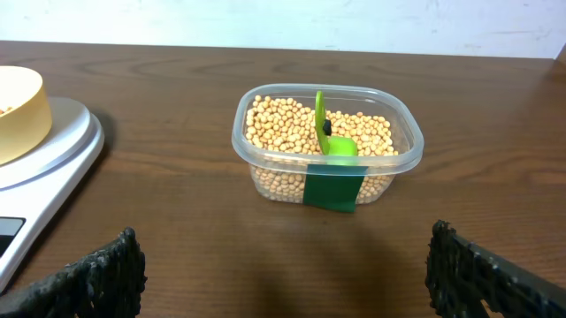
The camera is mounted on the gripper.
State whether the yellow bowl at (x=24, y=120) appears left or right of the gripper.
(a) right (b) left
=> b
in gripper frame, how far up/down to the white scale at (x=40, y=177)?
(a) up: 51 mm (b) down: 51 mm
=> b
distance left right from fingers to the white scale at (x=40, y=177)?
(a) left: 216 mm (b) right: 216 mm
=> a
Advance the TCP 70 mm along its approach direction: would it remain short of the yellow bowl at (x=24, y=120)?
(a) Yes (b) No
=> a
